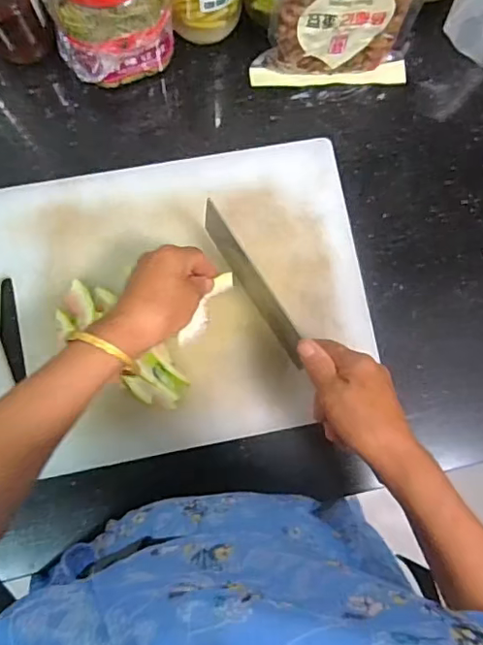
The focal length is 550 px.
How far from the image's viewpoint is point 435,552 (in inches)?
14.92

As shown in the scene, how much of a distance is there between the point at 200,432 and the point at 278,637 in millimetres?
371

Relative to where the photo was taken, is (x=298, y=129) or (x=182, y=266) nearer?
(x=182, y=266)

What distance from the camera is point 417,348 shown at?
57.7 centimetres

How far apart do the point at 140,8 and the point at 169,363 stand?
327mm

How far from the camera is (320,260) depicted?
0.571m

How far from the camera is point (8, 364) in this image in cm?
56.2

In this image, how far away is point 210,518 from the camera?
40.6cm

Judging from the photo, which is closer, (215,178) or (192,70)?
(215,178)

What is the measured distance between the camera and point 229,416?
0.548 metres

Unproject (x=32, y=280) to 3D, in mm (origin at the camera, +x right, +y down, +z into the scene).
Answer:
(-210, -42, 559)

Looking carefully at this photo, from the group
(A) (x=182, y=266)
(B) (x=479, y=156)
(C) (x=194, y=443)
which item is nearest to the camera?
(A) (x=182, y=266)

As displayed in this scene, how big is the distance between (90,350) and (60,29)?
0.333 metres

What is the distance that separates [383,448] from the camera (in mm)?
402

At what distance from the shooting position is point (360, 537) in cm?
45.7

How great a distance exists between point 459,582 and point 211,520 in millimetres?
175

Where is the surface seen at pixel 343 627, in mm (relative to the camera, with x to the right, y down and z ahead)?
(35, 103, 183)

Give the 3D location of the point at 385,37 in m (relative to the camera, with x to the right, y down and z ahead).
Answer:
(0.151, -0.298, 0.576)

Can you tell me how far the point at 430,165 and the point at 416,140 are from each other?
0.032 metres

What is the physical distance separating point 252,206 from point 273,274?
0.238 ft

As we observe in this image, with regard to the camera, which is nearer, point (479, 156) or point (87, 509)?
point (87, 509)

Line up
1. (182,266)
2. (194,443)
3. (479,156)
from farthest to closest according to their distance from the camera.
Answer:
(479,156) → (194,443) → (182,266)

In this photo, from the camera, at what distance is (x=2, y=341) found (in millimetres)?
562
